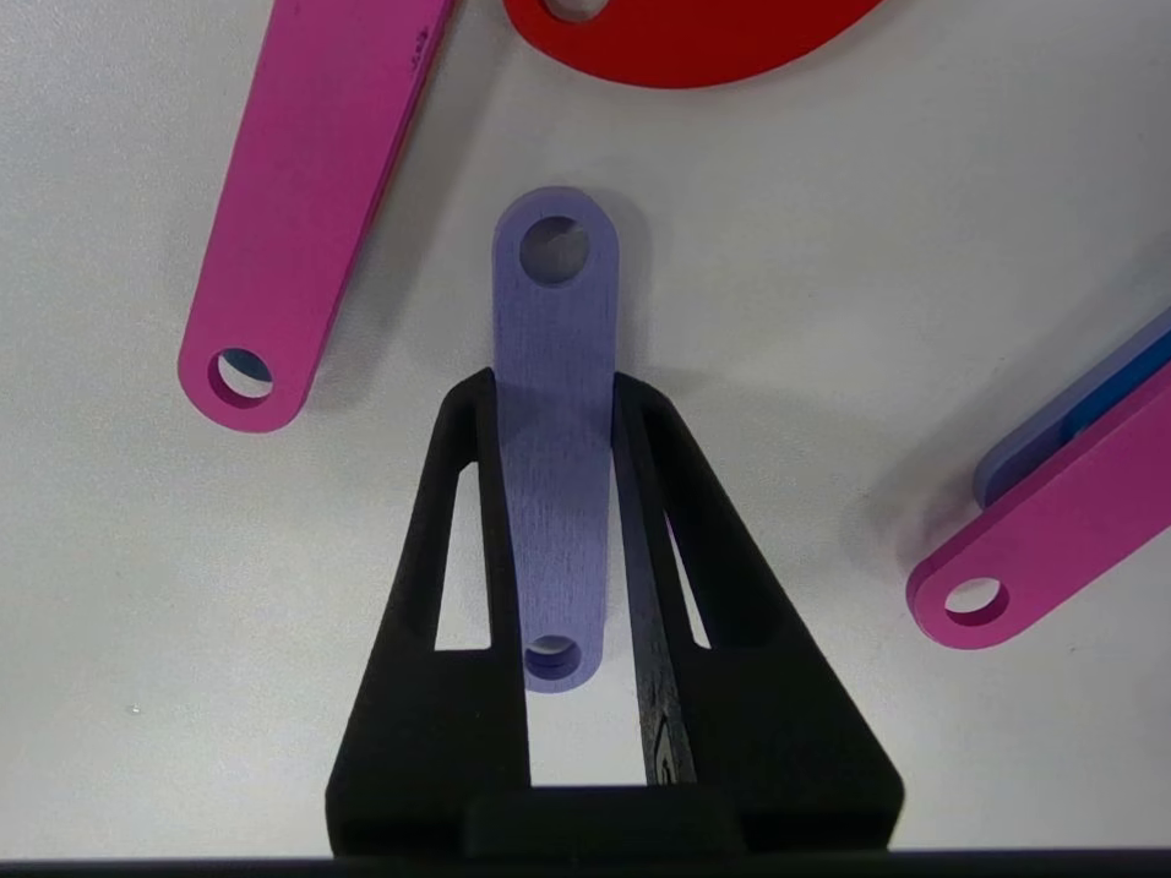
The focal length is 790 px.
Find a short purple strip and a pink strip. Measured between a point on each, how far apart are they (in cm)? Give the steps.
Short purple strip: pixel (555, 486), depth ≈ 11.9 cm
Pink strip: pixel (309, 205), depth ≈ 10.7 cm
Difference across the image ≈ 5.2 cm
Depth difference = 11.9 - 10.7 = 1.2 cm
Total distance = √(difference across the image² + depth difference²) = √(5.2² + 1.2²) = 5.3 cm
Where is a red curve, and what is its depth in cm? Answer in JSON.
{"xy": [687, 39], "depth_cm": 10.0}
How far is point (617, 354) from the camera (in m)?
0.122
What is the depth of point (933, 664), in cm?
14.5
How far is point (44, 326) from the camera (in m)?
0.129
